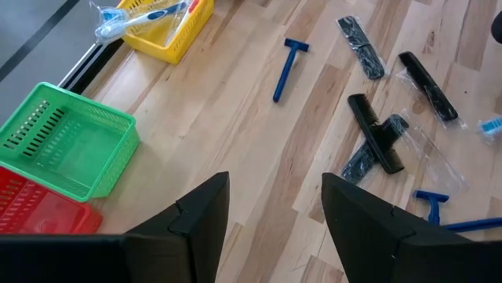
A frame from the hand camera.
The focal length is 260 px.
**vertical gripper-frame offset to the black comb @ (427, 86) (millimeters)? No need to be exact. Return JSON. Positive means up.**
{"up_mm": 6}

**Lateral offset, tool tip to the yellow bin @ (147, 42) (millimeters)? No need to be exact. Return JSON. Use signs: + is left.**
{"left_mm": 158}

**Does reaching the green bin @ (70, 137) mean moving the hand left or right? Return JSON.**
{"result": "left"}

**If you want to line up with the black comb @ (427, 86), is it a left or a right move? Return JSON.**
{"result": "right"}

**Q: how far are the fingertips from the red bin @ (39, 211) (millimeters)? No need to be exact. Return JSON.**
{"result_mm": 375}

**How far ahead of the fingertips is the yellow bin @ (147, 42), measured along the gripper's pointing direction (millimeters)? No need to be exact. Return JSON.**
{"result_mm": 281}

